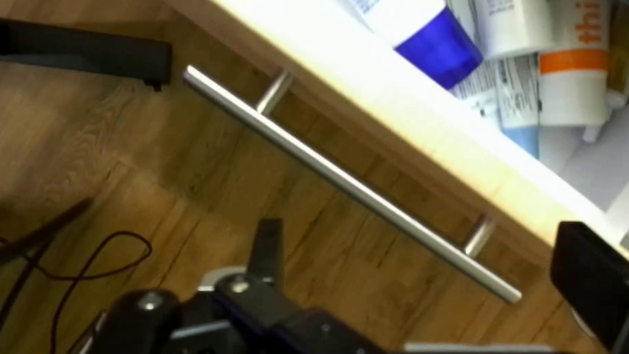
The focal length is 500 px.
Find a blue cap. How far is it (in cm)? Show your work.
Position in the image: (441, 51)
Endpoints: (421, 27), (463, 79)
Size in pixels = √((463 − 421)² + (79 − 27)²) = 67 px
Actual size ≈ 3.5 cm
Distance = focal length × actual size ÷ size in pixels = 500 × 3.5 ÷ 67 = 26.1 cm
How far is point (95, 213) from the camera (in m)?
0.93
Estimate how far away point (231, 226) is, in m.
0.97
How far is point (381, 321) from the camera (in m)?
1.04
